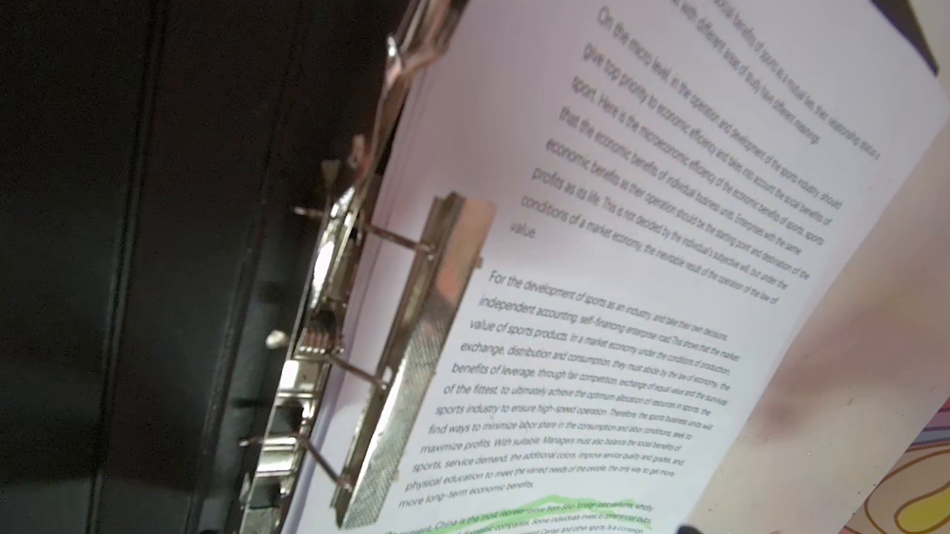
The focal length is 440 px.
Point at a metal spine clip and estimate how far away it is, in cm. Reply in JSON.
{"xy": [447, 247], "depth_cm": 7.6}
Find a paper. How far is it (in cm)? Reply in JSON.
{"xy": [684, 105], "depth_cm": 12.0}
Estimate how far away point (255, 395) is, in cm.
10.3
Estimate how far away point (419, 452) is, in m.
0.13
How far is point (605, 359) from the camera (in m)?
0.15
